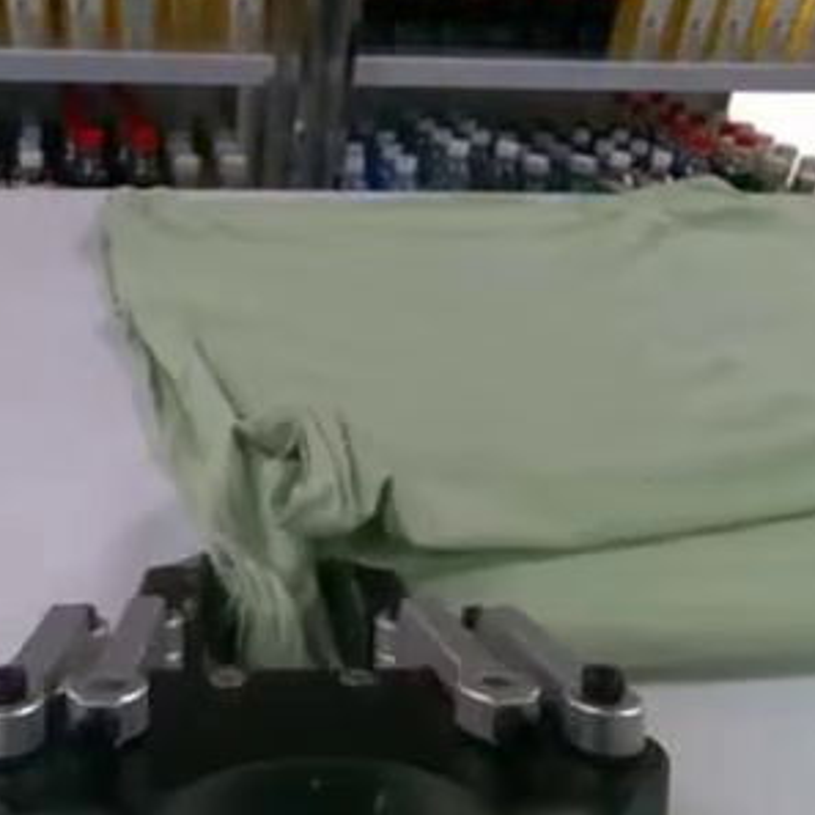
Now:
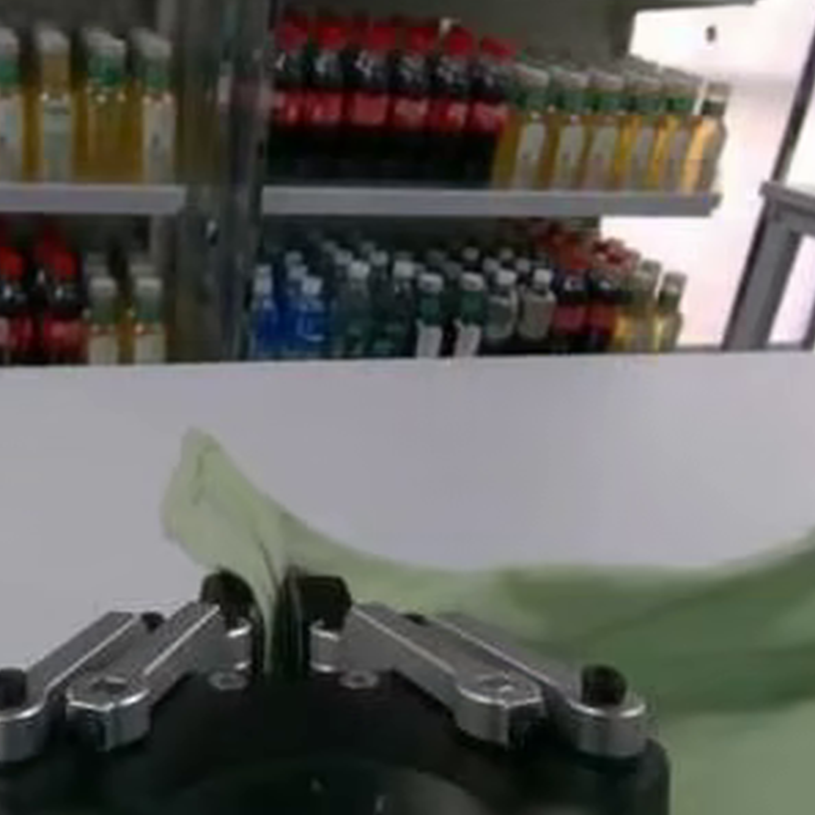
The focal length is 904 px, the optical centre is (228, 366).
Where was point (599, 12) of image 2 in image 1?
out of view
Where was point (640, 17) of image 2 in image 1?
out of view
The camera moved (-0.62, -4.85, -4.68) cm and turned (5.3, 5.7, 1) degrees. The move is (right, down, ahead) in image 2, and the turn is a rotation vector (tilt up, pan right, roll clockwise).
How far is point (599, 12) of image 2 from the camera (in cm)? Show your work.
Match in image 1: out of view, so can't triangulate
Depth ≈ 177.2 cm
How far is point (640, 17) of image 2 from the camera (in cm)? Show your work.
Match in image 1: out of view, so can't triangulate
Depth ≈ 176.7 cm
